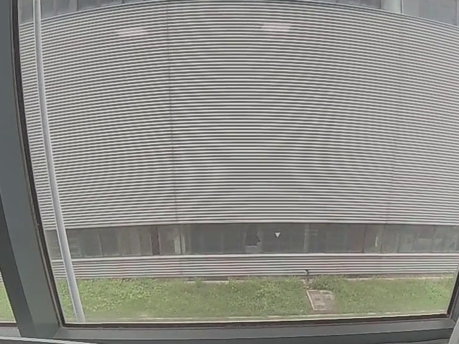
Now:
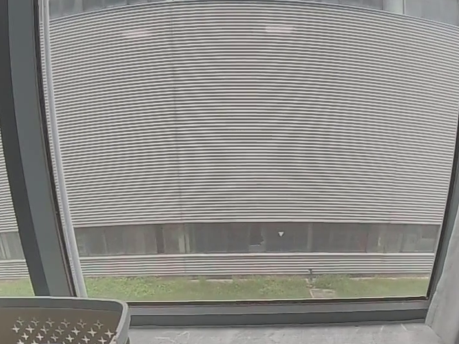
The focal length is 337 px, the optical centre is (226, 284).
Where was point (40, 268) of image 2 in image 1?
[17, 281]
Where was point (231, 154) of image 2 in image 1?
[237, 157]
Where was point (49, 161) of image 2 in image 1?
[29, 166]
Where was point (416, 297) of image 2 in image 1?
[436, 315]
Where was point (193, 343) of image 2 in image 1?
out of view
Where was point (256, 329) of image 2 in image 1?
out of view
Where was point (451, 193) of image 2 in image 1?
out of view
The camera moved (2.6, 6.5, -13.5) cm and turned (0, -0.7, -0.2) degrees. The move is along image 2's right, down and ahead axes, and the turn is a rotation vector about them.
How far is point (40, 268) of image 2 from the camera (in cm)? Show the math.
In image 1: (17, 281)
Lens distortion: too large to triangulate
Depth ≈ 103.3 cm
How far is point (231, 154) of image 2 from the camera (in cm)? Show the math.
In image 1: (237, 157)
Lens distortion: too large to triangulate
Depth ≈ 104.2 cm
